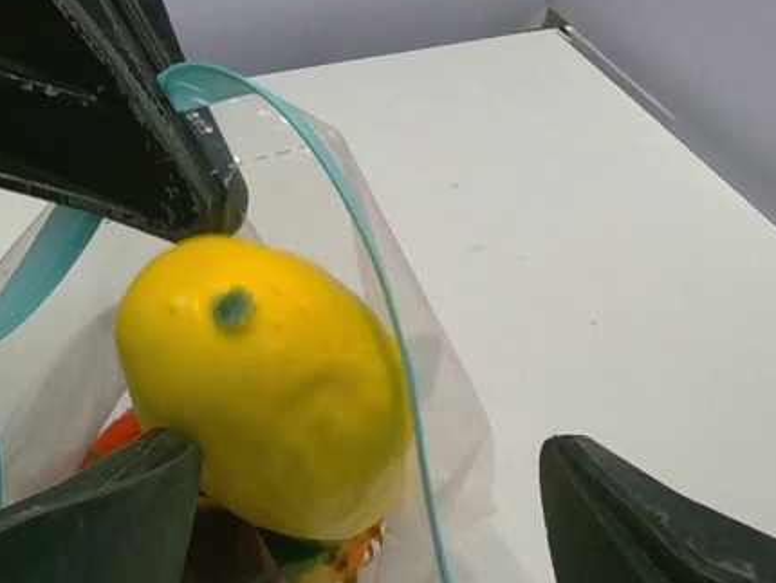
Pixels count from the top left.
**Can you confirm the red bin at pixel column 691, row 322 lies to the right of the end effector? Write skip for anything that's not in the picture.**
skip

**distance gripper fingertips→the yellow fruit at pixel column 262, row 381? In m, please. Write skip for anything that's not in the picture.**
about 0.023 m

